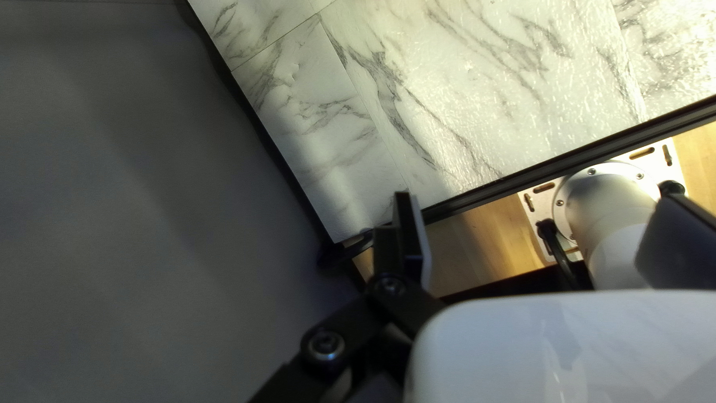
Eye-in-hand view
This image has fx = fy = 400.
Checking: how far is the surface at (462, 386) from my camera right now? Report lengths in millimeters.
Around 68 mm.
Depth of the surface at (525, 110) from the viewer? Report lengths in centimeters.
Looks like 52.0 cm.
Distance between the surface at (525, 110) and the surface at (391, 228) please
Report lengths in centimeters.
Roughly 45.3 cm in a straight line.
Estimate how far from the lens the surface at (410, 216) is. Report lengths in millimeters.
Its depth is about 130 mm.
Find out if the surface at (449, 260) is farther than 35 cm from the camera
yes
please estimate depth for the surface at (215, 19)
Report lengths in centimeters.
It's 56.7 cm away.
